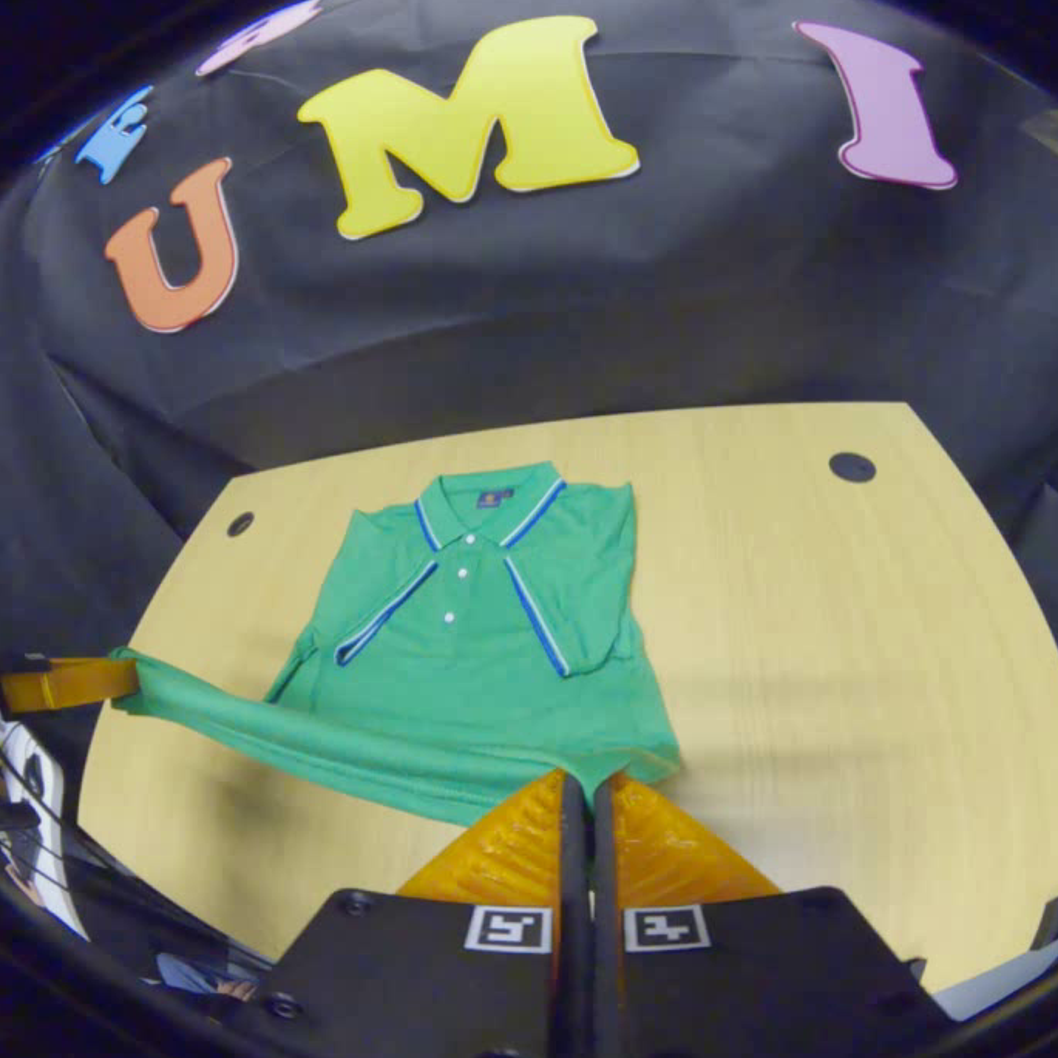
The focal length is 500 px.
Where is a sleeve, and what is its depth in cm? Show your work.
Pixel: (576, 567)
Opposite edges: (516, 580), (630, 580)
Span in the image = 630 - 516 = 114 px
True span: about 10.6 cm
Distance = focal length * true span / span in the image = 500 * 10.6 / 114 = 46.5 cm
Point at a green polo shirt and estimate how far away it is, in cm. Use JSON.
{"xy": [467, 680], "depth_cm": 39.3}
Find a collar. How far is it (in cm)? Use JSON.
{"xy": [536, 482], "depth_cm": 55.9}
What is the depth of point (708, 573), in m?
0.434
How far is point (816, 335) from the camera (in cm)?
49.3
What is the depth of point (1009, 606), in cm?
33.3
